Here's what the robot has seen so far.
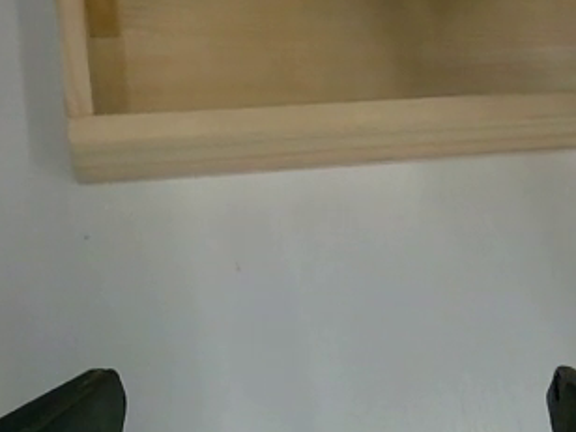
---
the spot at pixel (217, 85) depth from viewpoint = 46 cm
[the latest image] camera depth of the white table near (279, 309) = 41 cm
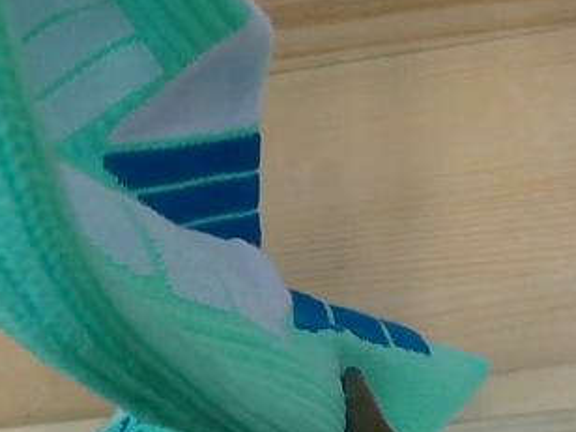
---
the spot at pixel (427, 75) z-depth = 39 cm
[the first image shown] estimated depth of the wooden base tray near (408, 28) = 50 cm
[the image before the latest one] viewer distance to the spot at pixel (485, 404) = 41 cm
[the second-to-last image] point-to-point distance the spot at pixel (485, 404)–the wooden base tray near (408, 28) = 25 cm
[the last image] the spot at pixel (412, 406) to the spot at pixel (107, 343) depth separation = 8 cm
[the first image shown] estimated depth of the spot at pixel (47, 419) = 11 cm
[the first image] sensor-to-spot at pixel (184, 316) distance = 41 cm
